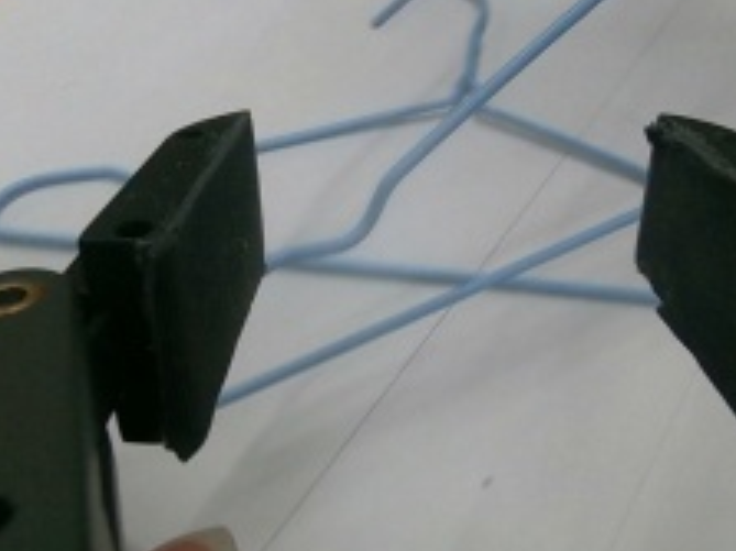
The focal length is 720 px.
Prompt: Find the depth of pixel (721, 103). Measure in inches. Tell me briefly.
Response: The camera sees pixel (721, 103) at a depth of 13.7 inches.

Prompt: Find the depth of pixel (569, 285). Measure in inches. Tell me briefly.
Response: The camera sees pixel (569, 285) at a depth of 11.3 inches.

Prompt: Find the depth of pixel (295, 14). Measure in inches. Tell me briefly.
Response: The camera sees pixel (295, 14) at a depth of 14.8 inches.

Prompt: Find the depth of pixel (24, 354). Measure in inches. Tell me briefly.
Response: The camera sees pixel (24, 354) at a depth of 2.7 inches.

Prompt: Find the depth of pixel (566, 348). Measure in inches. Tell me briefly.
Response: The camera sees pixel (566, 348) at a depth of 10.8 inches.

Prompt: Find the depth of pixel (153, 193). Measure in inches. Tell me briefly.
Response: The camera sees pixel (153, 193) at a depth of 3.4 inches.

